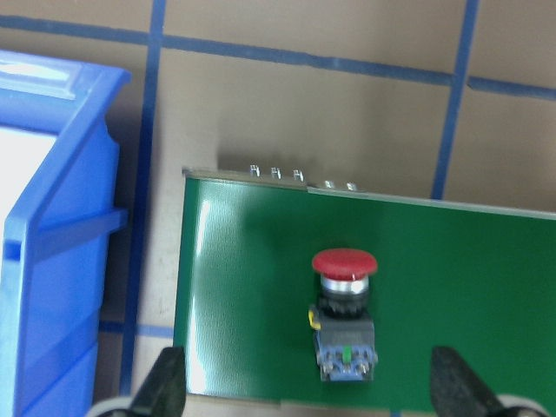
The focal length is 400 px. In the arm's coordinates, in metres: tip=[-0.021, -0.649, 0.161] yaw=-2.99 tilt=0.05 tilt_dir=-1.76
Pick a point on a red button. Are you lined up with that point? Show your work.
Red button: pixel (342, 264)
Spot straight below the gripper: (297, 285)
Offset right in the picture: about 0.029 m
Offset up in the picture: about 0.016 m
Picture right, in the arm's axes = (cos(yaw), sin(yaw)) = (cos(-2.99), sin(-2.99)) = (-0.989, -0.151)
Picture up, in the arm's axes = (-sin(yaw), cos(yaw)) = (0.151, -0.989)
Move = offset right * picture right + offset up * picture up = 0.029 * (-0.989, -0.151) + 0.016 * (0.151, -0.989) = (-0.026, -0.020) m
New position = tip + move = (-0.021, -0.649) + (-0.026, -0.020) = (-0.047, -0.669) m
Length of the move = sqrt((-0.026)^2 + (-0.020)^2) = 0.033 m
Lined up (within 0.02 m)? 0.033 >= 0.02, so no
